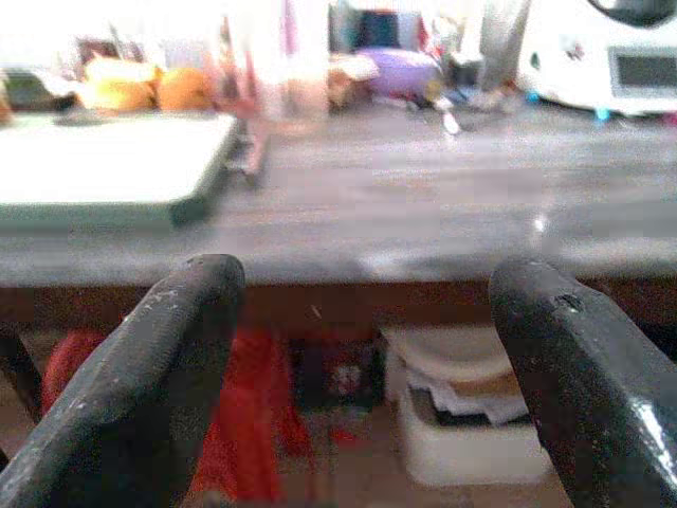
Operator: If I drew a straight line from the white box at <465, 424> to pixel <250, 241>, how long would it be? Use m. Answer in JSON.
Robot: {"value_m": 0.652}
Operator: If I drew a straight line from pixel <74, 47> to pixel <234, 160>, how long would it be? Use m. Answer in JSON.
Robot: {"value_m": 0.506}
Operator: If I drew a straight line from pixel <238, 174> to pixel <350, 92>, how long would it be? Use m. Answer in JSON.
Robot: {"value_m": 0.342}
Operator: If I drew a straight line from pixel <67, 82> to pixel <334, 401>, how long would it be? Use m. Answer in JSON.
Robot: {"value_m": 0.774}
